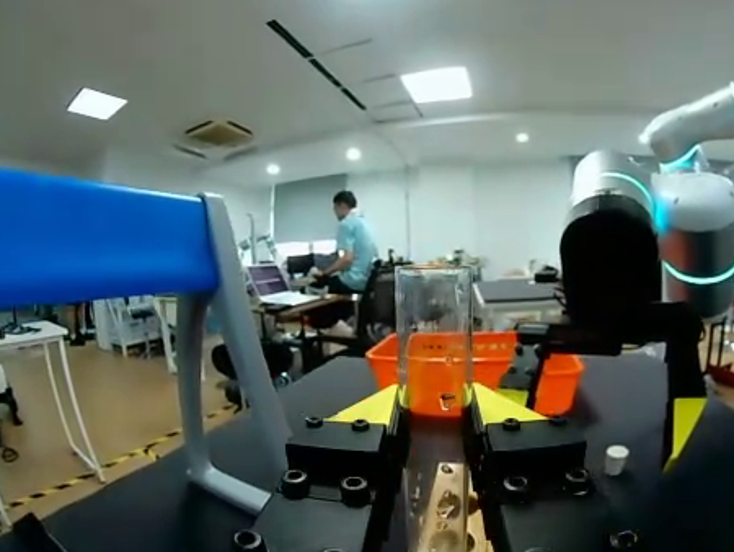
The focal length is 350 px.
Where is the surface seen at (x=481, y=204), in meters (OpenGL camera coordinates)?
(1.718, 1.074, -4.951)

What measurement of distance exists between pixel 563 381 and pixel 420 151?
185.11 inches

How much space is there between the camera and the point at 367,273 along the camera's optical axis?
2.570m

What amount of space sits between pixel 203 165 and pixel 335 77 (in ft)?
9.502

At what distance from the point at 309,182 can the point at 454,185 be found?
258.1cm

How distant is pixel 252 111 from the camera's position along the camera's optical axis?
10.947 feet

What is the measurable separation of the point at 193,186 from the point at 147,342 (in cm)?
244.4

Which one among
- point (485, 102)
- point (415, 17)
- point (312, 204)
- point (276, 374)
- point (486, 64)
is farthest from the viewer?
point (312, 204)

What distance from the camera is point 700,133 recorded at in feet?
1.204

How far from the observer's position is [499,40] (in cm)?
207.3

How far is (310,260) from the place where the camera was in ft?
19.660

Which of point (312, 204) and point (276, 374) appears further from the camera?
point (312, 204)

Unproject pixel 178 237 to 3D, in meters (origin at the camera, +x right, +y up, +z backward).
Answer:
(-0.127, 0.023, -0.206)

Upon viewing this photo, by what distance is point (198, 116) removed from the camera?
322.4cm

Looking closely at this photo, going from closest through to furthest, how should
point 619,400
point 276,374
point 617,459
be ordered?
point 617,459 → point 619,400 → point 276,374

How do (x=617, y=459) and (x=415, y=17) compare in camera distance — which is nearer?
(x=617, y=459)

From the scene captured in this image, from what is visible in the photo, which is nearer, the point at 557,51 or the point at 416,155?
the point at 557,51

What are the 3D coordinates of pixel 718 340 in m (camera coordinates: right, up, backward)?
(3.332, -0.716, -2.010)

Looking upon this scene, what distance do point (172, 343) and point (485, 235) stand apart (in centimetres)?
466.3

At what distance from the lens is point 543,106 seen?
124.87 inches

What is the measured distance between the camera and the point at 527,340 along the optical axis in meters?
0.216

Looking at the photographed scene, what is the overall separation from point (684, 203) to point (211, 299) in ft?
1.410

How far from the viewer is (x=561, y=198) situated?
4.565 m
